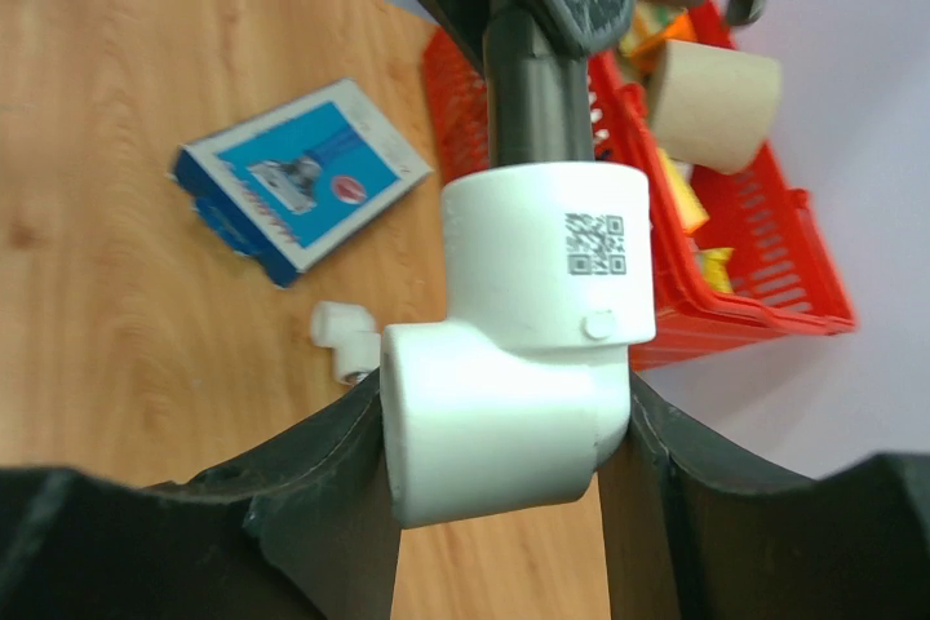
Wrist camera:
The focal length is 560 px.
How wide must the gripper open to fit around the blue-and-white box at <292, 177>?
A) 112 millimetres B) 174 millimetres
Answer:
A
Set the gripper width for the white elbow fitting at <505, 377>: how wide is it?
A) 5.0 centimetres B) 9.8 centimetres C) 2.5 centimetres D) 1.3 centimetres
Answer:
A
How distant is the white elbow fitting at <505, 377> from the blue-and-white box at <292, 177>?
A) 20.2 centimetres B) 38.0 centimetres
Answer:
B
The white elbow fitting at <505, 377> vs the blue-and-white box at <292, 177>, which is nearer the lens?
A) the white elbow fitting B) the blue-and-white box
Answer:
A
